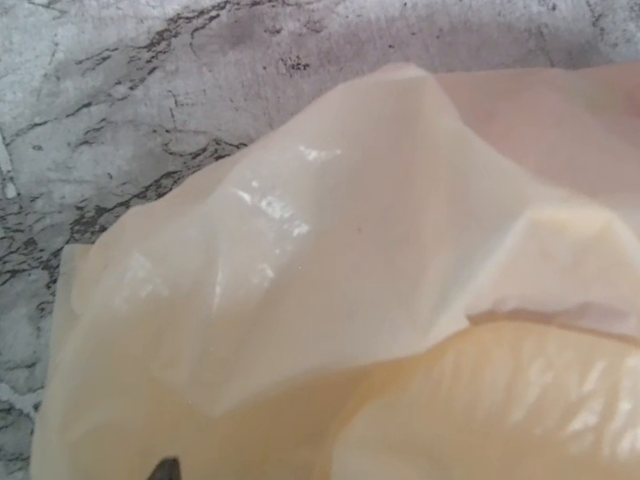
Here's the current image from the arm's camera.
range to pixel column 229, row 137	17.9 cm
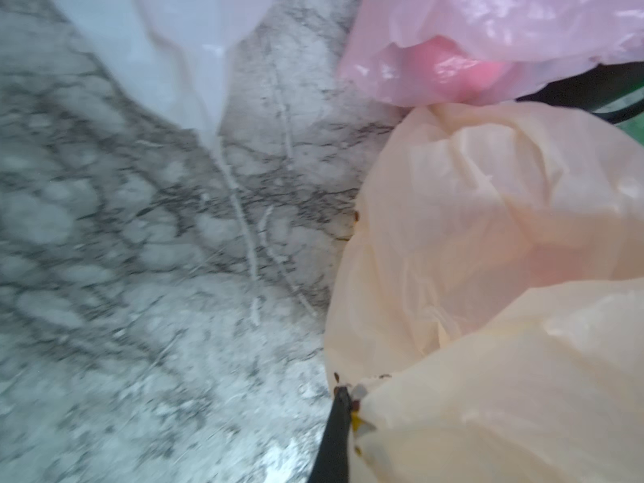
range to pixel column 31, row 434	14.5 cm
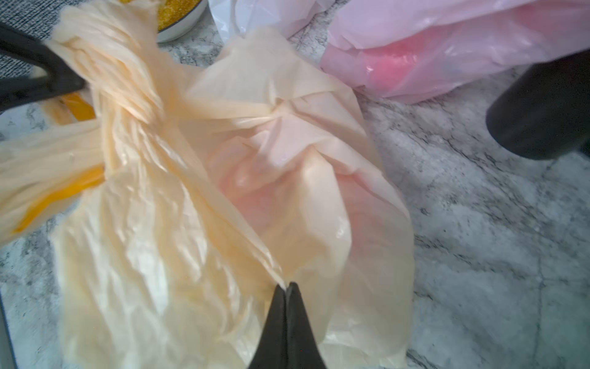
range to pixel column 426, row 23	14.3 cm
